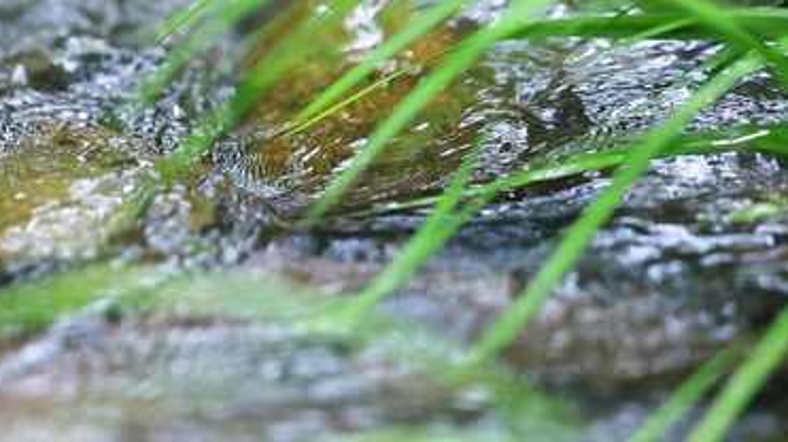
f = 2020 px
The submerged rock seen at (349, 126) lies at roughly 133 centimetres from the camera.
